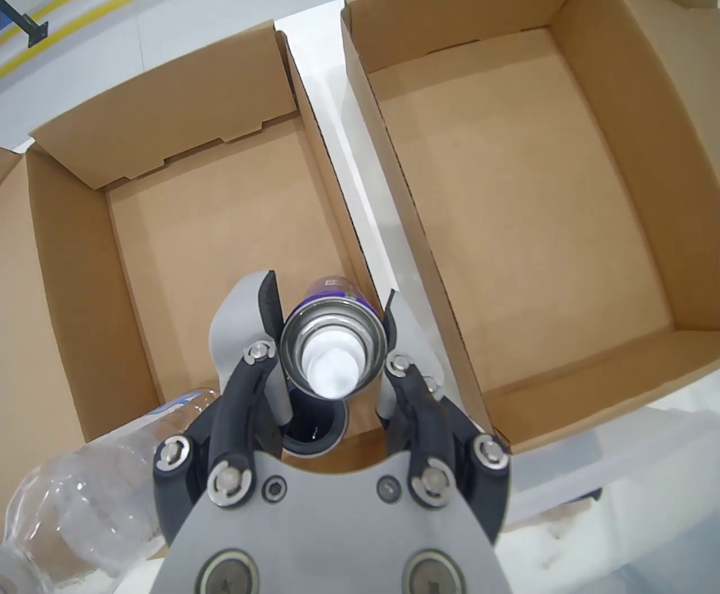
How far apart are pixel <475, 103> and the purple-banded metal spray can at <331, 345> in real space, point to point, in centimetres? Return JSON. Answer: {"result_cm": 26.3}
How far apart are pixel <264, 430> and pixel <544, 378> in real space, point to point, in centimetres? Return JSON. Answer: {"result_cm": 23.7}
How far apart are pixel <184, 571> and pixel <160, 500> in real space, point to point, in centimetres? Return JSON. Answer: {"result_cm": 2.1}
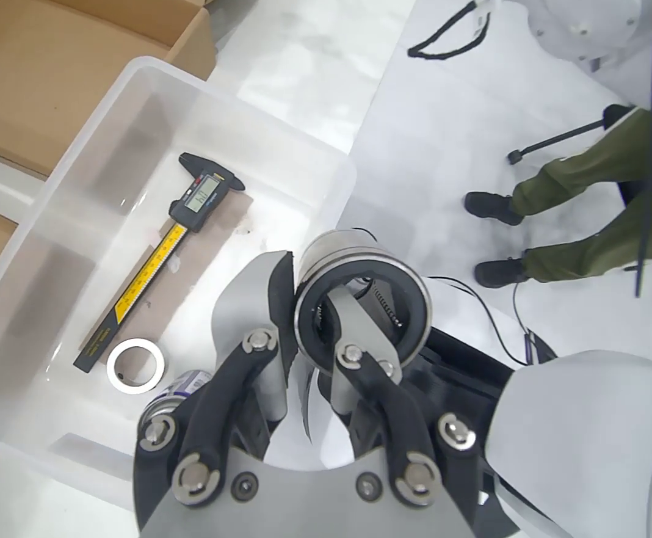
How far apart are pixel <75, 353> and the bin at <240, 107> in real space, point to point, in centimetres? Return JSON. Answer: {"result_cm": 26.6}
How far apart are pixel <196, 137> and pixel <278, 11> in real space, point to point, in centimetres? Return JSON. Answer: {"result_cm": 22.4}
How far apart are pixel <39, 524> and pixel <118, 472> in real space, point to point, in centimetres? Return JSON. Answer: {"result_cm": 15.5}
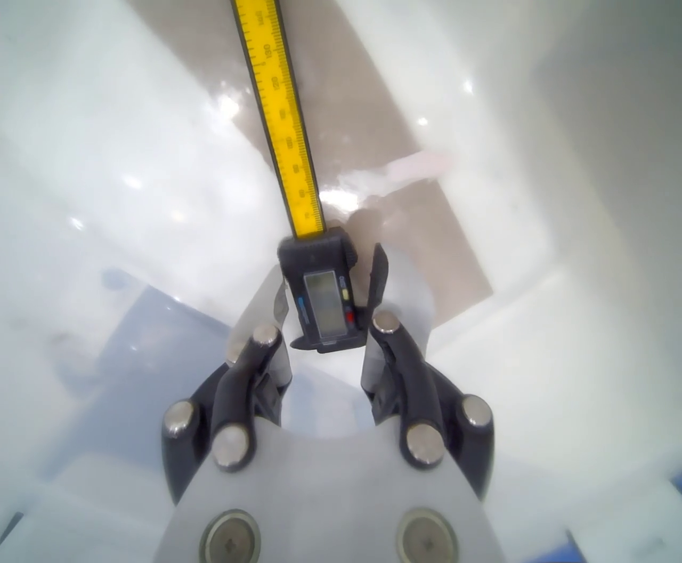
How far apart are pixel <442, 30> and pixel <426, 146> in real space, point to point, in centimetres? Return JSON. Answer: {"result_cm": 4.2}
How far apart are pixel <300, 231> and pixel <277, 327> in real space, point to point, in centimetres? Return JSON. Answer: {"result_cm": 4.4}
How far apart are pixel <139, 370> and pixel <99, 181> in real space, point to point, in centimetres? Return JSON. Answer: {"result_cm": 12.3}
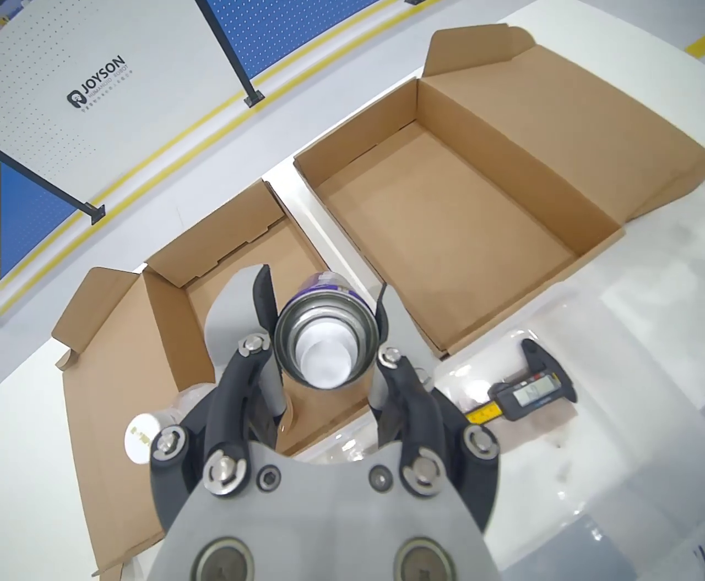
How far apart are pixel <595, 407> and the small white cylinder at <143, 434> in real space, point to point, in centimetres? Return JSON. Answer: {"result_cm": 38.9}
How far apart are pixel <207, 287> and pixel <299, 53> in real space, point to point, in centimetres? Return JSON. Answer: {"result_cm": 230.4}
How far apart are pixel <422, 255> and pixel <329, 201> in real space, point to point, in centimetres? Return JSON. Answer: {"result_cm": 16.2}
